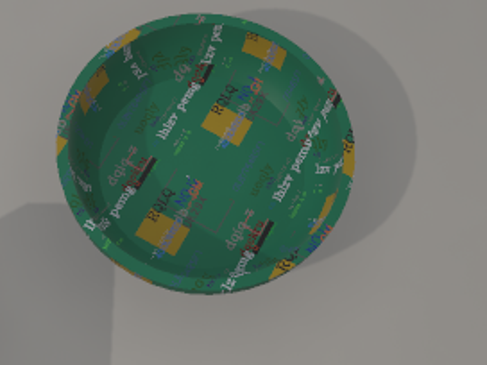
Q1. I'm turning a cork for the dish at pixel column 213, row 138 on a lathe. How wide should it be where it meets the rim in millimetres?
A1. 114

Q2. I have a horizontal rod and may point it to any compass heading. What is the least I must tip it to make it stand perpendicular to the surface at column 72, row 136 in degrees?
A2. 14

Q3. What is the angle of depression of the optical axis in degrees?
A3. 69

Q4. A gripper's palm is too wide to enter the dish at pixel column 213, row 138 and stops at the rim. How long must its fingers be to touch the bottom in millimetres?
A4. 28

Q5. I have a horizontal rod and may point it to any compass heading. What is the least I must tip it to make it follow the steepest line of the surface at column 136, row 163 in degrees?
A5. 0

